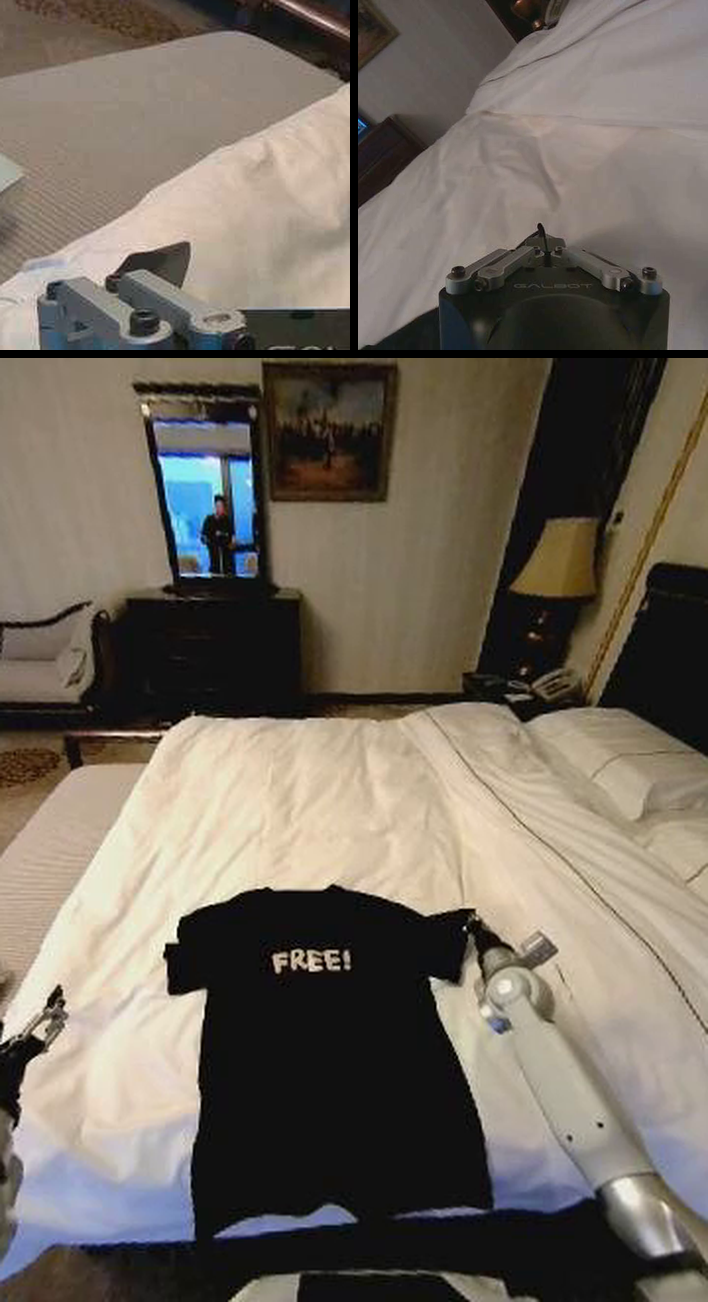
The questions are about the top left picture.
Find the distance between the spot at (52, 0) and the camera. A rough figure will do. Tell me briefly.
It's roughly 2.76 m from the lens.
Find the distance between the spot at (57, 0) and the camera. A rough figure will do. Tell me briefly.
It's roughly 2.77 m from the lens.
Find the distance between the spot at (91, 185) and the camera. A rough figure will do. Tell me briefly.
It's roughly 0.86 m from the lens.
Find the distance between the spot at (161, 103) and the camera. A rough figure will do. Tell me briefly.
It's roughly 1.15 m from the lens.
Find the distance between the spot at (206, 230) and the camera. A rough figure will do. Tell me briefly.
It's roughly 0.48 m from the lens.
